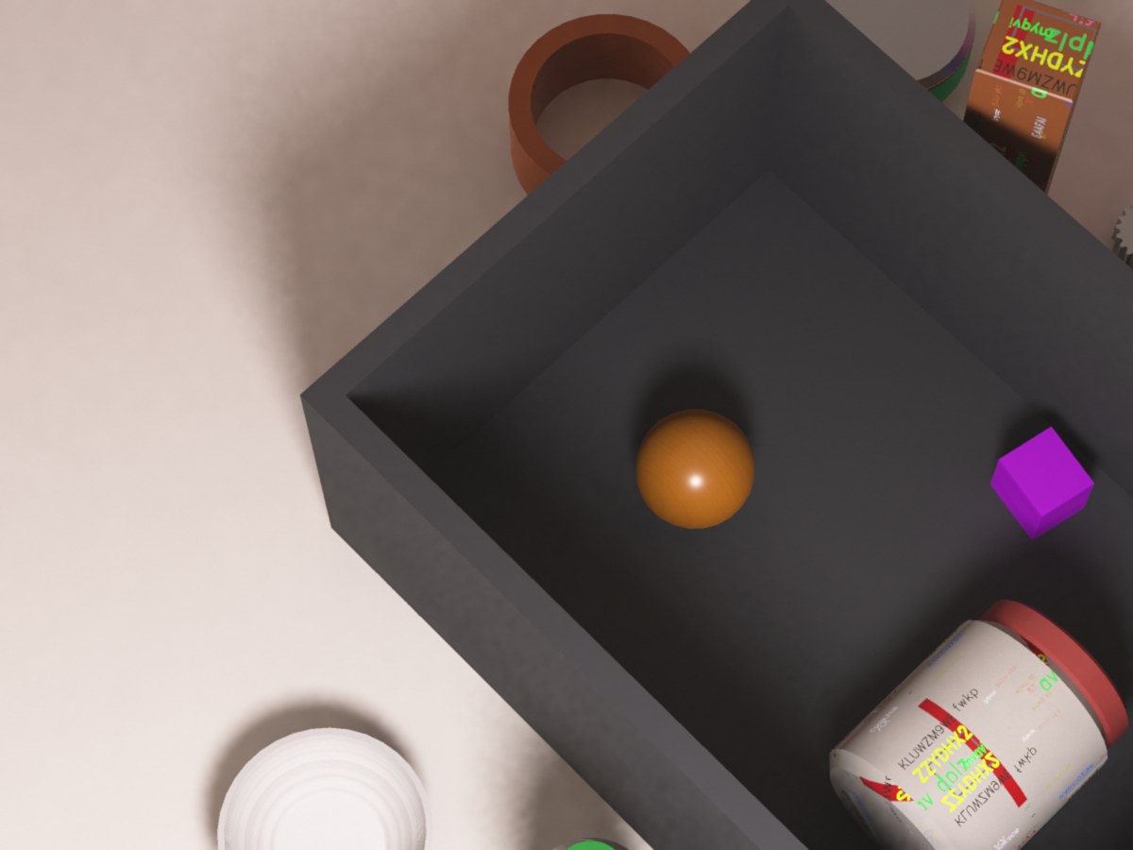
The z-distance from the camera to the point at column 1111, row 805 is 1.4 metres.
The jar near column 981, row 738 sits 1.3 metres from the camera.
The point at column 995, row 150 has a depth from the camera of 1.4 metres.
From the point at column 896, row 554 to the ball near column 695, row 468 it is 0.1 metres.
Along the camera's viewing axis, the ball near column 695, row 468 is 1.4 metres out.
